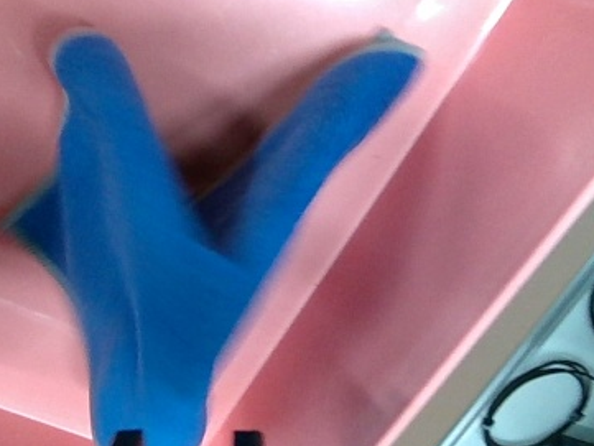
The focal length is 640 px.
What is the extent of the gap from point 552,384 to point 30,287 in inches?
48.84

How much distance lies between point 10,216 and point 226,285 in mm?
117

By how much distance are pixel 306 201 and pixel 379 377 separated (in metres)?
0.080

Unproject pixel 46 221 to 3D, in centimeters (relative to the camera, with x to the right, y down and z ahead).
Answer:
(-10.9, -0.1, 26.9)

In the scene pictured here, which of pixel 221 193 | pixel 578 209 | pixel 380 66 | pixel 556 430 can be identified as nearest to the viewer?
pixel 578 209

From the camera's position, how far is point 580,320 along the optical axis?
1.273m

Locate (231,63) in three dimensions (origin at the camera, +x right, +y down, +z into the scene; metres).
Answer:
(-0.027, -0.065, 0.258)

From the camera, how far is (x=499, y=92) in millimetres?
256

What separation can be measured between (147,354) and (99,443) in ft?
0.207

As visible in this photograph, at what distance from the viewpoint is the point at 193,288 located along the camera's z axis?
21.1cm

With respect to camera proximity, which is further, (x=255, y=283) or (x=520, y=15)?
(x=520, y=15)

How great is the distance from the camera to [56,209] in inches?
10.48

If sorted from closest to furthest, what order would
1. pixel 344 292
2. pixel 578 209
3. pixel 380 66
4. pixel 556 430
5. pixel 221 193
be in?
pixel 578 209 < pixel 380 66 < pixel 221 193 < pixel 344 292 < pixel 556 430

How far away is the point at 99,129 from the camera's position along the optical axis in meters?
0.211

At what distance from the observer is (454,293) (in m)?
0.237

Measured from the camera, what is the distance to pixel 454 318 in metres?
0.232

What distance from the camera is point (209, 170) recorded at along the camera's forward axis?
0.276 meters

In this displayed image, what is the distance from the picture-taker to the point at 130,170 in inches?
8.12

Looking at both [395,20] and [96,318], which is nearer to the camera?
[96,318]

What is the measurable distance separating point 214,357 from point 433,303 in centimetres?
8.4

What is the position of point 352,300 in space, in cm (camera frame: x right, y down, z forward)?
(2.5, 3.5, 28.9)

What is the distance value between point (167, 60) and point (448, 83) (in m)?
0.120

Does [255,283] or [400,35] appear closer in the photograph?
[255,283]
